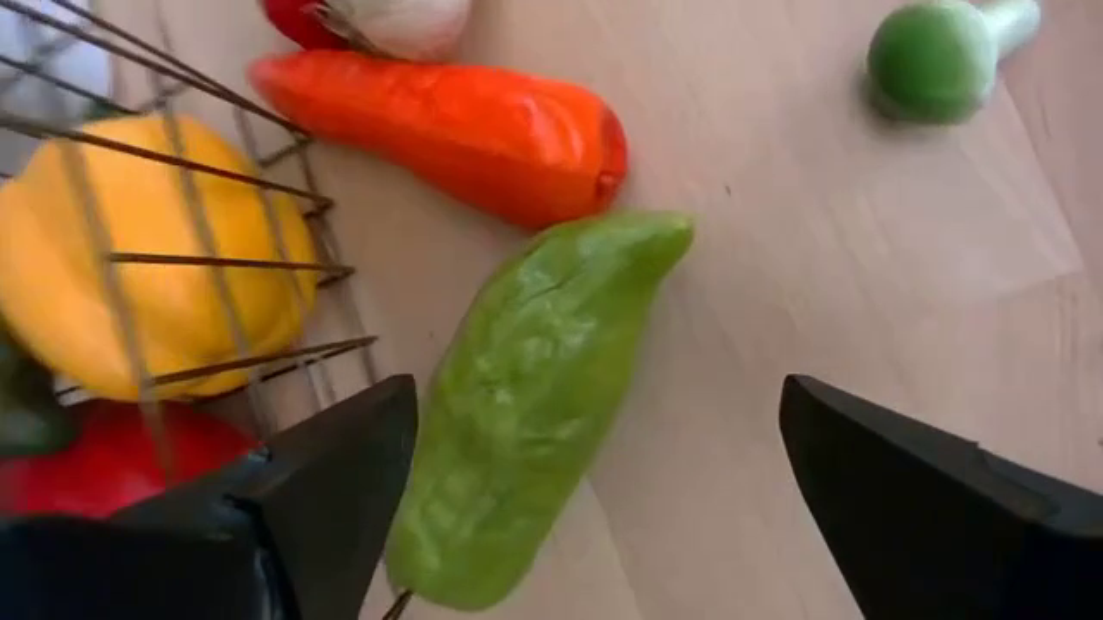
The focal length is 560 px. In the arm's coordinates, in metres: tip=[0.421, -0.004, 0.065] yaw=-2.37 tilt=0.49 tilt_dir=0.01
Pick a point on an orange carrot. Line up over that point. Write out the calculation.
Orange carrot: pixel (447, 128)
Where the gripper would land: (638, 380)
Offset right in the image ≈ -0.052 m
Offset up in the image ≈ 0.067 m
Image right, in the arm's axes = (cos(yaw), sin(yaw)) = (cos(-2.37), sin(-2.37)) = (-0.717, -0.697)
Image up, in the arm's axes = (-sin(yaw), cos(yaw)) = (0.697, -0.717)
Move = offset right · image right + offset up · image up = -0.052 · (-0.717, -0.697) + 0.067 · (0.697, -0.717) = (0.084, -0.012) m
Goal = tip + move = (0.421, -0.004) + (0.084, -0.012) = (0.505, -0.016) m
Length of the move = √(0.084² + (-0.012)²) = 0.085 m
Lined up to begin with (within 0.02 m)? 0.085 ≥ 0.02, so no
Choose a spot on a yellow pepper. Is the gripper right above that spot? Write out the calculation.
Yellow pepper: pixel (152, 221)
Where the gripper would land: (638, 380)
Offset right in the image ≈ -0.124 m
Offset up in the image ≈ 0.041 m
Image right, in the arm's axes = (cos(yaw), sin(yaw)) = (cos(-2.37), sin(-2.37)) = (-0.717, -0.697)
Image up, in the arm's axes = (-sin(yaw), cos(yaw)) = (0.697, -0.717)
Move = offset right · image right + offset up · image up = -0.124 · (-0.717, -0.697) + 0.041 · (0.697, -0.717) = (0.117, 0.057) m
Goal = tip + move = (0.421, -0.004) + (0.117, 0.057) = (0.538, 0.053) m
Length of the move = √(0.117² + 0.057²) = 0.130 m
Lined up (within 0.02 m)? 0.130 ≥ 0.02, so no
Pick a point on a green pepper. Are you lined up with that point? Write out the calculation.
Green pepper: pixel (536, 396)
Where the gripper would land: (638, 380)
Offset right in the image ≈ -0.020 m
Offset up in the image ≈ -0.002 m
Image right, in the arm's axes = (cos(yaw), sin(yaw)) = (cos(-2.37), sin(-2.37)) = (-0.717, -0.697)
Image up, in the arm's axes = (-sin(yaw), cos(yaw)) = (0.697, -0.717)
Move = offset right · image right + offset up · image up = -0.020 · (-0.717, -0.697) + (-0.002) · (0.697, -0.717) = (0.013, 0.015) m
Goal = tip + move = (0.421, -0.004) + (0.013, 0.015) = (0.434, 0.011) m
Length of the move = √(0.013² + 0.015²) = 0.01985 m
Lined up (within 0.02 m)? 0.01985 < 0.02, so yes
